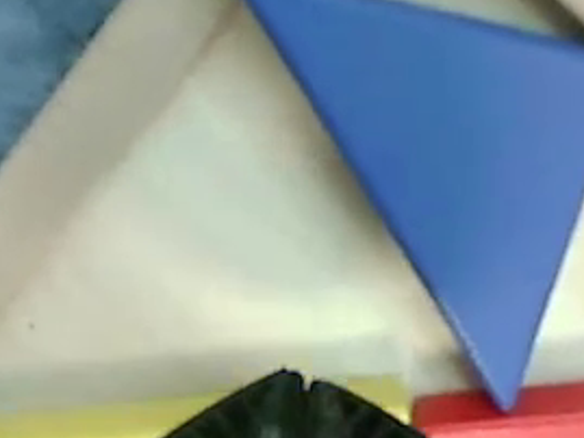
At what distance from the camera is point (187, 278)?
0.437ft

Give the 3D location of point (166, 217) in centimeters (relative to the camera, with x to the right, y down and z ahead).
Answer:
(-1.7, 0.0, 13.1)

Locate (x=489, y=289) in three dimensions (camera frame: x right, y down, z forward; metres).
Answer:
(0.025, 0.009, 0.122)

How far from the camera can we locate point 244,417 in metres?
0.114

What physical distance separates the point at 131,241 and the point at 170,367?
0.74 inches

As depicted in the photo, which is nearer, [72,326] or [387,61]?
[387,61]

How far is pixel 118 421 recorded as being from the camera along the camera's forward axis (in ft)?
0.445

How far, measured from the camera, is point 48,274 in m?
0.134

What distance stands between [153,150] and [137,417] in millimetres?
37

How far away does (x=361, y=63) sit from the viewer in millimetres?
114

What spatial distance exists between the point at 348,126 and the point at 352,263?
0.023 metres

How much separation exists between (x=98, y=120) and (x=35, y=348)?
0.035m

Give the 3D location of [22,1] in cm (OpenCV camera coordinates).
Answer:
(-3.3, -2.7, 12.5)

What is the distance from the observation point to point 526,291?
0.399ft

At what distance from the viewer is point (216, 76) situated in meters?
0.124

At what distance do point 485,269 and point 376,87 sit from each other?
2.7 centimetres

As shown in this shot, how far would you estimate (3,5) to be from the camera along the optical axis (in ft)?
0.410

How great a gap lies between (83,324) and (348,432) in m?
0.043

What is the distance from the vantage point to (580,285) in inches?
5.09
